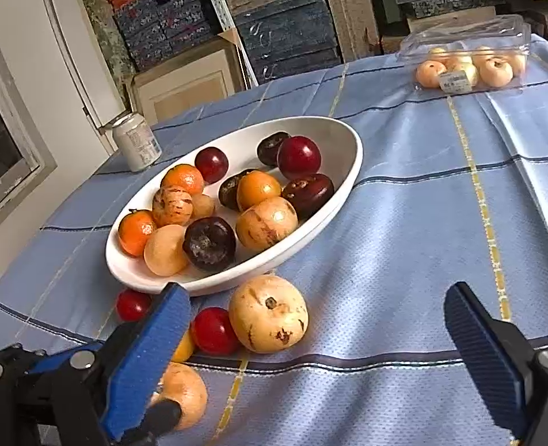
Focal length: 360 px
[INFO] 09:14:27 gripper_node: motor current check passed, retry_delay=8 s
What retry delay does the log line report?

8 s

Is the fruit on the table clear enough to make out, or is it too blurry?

Clear enough to make out

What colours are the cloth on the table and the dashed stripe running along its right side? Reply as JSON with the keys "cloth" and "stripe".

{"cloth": "blue", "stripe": "yellow"}

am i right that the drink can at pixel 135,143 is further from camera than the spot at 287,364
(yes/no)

yes

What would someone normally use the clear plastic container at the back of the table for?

Packaging and storing fruit

